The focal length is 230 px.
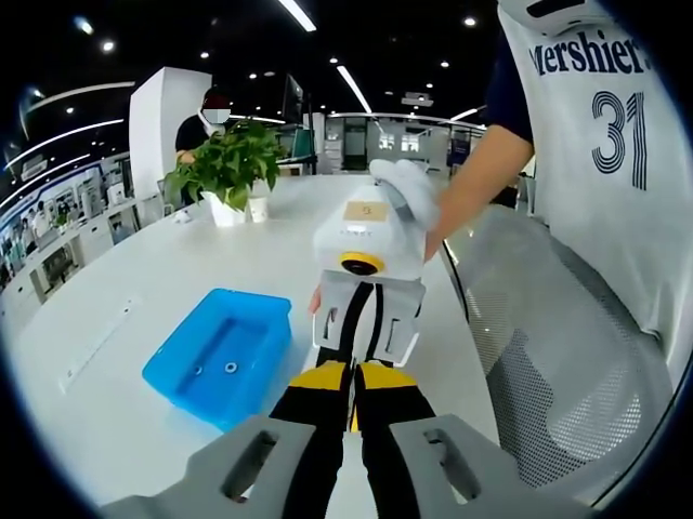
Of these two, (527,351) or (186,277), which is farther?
(186,277)

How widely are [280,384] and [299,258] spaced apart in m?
0.289

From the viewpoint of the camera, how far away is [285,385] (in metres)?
0.208

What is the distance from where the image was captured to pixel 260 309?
270mm

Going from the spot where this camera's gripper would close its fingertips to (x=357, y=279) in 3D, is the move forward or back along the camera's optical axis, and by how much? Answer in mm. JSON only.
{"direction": "forward", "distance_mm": 66}

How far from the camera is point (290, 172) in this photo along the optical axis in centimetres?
270.7

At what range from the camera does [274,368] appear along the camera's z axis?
0.730 feet

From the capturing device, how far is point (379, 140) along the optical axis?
496.8cm

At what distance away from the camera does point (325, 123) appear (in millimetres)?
4868

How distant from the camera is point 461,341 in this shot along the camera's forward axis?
0.259m

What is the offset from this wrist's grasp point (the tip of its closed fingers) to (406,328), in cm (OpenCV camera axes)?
(3.9, -0.8, 4.7)

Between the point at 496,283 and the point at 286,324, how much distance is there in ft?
1.031

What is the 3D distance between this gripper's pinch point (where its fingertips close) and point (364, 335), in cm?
16.6

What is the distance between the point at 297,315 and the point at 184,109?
3.449 meters

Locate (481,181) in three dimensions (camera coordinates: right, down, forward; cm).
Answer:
(14.0, -8.5, 20.3)

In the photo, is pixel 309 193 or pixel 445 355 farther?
pixel 309 193

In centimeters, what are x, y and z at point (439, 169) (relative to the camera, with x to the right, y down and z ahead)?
(220.4, -226.6, 501.0)

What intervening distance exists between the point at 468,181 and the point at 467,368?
0.688 feet

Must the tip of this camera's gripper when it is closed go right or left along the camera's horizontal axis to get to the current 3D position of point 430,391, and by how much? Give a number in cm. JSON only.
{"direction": "right", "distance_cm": 8.0}

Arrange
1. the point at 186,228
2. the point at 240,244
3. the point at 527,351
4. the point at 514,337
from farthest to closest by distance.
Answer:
1. the point at 186,228
2. the point at 240,244
3. the point at 514,337
4. the point at 527,351

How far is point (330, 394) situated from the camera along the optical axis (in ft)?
0.266

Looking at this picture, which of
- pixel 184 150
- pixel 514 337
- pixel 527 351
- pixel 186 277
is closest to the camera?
pixel 527 351

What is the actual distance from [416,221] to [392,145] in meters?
5.684

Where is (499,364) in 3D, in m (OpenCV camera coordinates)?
(0.185, 0.128, 0.215)

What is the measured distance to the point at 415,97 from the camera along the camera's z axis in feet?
13.584

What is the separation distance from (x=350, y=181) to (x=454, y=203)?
50.02 inches

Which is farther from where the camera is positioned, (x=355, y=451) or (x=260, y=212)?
(x=260, y=212)
